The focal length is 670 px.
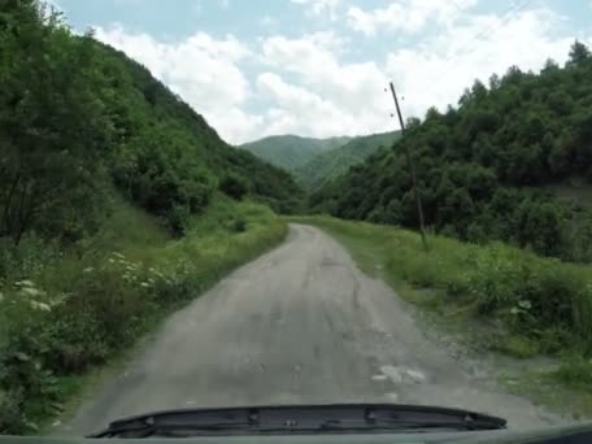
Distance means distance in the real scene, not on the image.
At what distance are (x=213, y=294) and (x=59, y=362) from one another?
26.5ft

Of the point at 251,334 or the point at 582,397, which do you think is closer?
the point at 582,397

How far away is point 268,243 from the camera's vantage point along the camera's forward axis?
36521 millimetres

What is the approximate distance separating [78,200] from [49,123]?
184cm

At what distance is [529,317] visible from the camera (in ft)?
35.4

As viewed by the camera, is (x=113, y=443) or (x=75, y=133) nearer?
(x=113, y=443)

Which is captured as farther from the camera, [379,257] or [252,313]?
[379,257]

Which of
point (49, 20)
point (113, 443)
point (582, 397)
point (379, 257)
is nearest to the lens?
point (113, 443)

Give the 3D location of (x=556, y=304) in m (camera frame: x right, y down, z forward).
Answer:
(4.17, 1.32, 10.80)

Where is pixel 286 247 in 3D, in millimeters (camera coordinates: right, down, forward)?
(-525, 1363, 36153)

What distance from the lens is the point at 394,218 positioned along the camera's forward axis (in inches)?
3013

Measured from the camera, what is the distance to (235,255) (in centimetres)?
2495

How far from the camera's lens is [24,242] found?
12.8m

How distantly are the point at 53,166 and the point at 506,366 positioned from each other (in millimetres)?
9835

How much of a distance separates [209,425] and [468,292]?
34.3 feet

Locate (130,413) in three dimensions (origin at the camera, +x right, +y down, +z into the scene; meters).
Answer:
(-1.79, 2.07, 7.25)

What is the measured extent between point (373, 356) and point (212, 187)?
41.9 metres

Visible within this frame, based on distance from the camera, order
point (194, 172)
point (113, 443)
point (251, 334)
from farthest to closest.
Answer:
point (194, 172), point (251, 334), point (113, 443)

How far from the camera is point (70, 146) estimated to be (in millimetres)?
14432

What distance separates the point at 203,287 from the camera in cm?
1722

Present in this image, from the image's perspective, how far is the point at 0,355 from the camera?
21.0 feet

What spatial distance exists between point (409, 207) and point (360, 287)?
60649 mm

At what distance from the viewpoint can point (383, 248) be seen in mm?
32096
